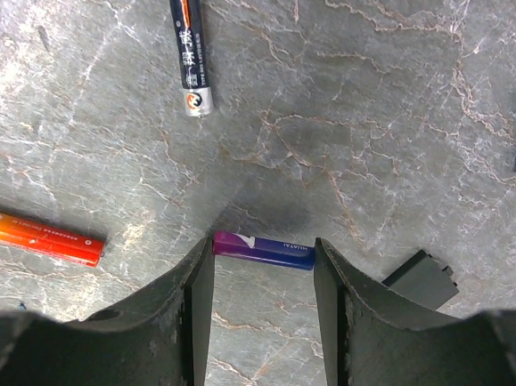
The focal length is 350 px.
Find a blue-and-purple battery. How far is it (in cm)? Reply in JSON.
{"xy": [232, 245], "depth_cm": 14.2}
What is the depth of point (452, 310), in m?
0.202
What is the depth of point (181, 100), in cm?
12.4
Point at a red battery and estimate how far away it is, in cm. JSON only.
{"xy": [14, 231], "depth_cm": 12.5}
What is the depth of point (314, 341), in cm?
19.1
